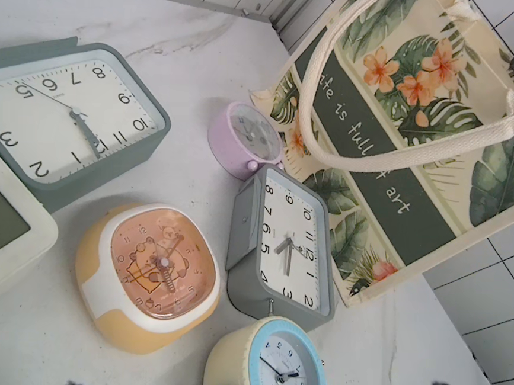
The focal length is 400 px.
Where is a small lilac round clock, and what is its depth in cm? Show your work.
Position in the image: (245, 140)
Opposite edges: (224, 109), (260, 166)
Size in pixels = sqrt((260 - 224)^2 + (166 - 109)^2) = 67 px
Physical size: about 7.0 cm
Distance = focal length * physical size / size in pixels = 400 * 7.0 / 67 = 41.8 cm
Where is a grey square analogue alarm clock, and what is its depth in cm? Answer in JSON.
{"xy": [280, 271], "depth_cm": 36.8}
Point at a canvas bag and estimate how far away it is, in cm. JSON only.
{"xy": [418, 81], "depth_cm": 38.6}
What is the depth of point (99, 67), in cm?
34.3
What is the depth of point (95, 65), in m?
0.34
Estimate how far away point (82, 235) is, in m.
0.28
